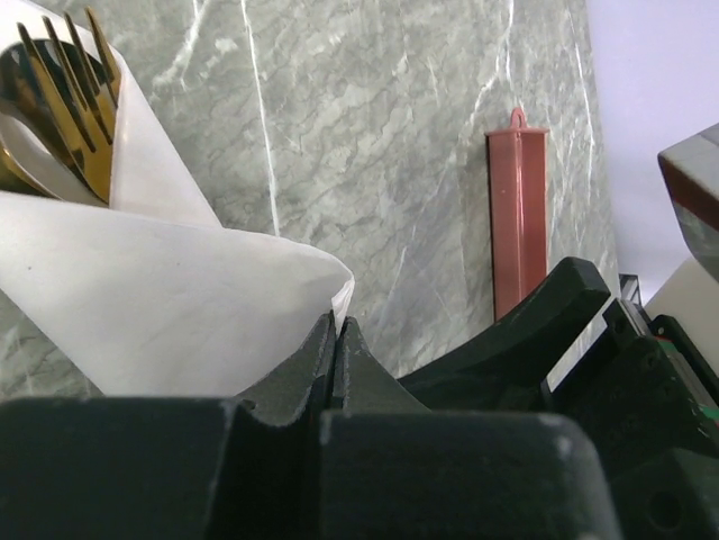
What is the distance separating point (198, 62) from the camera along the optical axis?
16.1 cm

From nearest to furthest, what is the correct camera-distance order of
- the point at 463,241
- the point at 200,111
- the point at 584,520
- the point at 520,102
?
the point at 584,520 → the point at 200,111 → the point at 463,241 → the point at 520,102

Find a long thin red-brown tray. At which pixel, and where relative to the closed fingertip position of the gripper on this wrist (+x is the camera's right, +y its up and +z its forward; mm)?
(513,214), offset (112, 57, 149)

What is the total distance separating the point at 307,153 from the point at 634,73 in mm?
440

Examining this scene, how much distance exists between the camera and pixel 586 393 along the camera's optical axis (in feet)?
0.47

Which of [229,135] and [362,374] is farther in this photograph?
[229,135]

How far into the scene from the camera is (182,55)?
0.515 ft

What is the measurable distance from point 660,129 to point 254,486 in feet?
1.89

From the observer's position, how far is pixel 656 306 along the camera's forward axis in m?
0.14

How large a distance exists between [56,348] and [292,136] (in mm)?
120

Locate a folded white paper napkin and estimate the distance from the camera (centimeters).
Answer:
(170, 321), 16.1 centimeters

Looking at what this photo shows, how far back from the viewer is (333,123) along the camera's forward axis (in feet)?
0.68

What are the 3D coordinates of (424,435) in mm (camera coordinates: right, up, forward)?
(5, -12, 32)

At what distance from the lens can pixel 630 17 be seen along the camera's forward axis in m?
0.44

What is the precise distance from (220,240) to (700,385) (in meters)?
0.15

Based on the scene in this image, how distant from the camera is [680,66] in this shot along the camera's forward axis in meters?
0.43

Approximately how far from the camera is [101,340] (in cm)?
15.0

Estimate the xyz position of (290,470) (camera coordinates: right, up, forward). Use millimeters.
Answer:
(-8, -23, 52)

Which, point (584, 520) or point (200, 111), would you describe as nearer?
point (584, 520)
